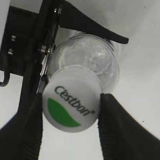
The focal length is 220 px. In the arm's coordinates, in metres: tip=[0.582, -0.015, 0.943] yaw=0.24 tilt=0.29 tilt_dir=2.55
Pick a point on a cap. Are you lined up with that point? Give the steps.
Cap: at (71, 104)
Spot straight below the gripper: (71, 110)
Error right in the image ~ 0.002 m
Error up in the image ~ 0.007 m
Image right, in the arm's axes = (cos(yaw), sin(yaw)) = (cos(0.24), sin(0.24)) = (0.971, 0.238)
Image up, in the arm's axes = (-sin(yaw), cos(yaw)) = (-0.238, 0.971)
Move = error right * image right + error up * image up = 0.002 * (0.971, 0.238) + 0.007 * (-0.238, 0.971) = (0.000, 0.007) m
Goal = tip + move = (0.582, -0.015) + (0.000, 0.007) = (0.582, -0.008) m
Distance to move = sqrt(0.000**2 + 0.007**2) = 0.007 m
Lined up (within 0.02 m)? 0.007 < 0.02, so yes
